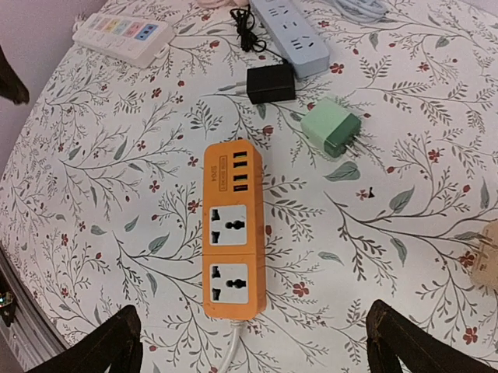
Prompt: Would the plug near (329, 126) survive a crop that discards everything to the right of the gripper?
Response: no

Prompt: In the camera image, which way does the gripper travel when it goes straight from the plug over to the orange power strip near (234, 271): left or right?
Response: left

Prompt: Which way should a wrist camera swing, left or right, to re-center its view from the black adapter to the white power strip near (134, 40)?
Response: left

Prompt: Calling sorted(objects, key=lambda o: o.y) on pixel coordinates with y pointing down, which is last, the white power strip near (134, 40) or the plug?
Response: the plug

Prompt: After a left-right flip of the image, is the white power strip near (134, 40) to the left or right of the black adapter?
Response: right

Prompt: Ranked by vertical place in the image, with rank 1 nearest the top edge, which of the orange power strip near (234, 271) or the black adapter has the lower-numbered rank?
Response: the black adapter

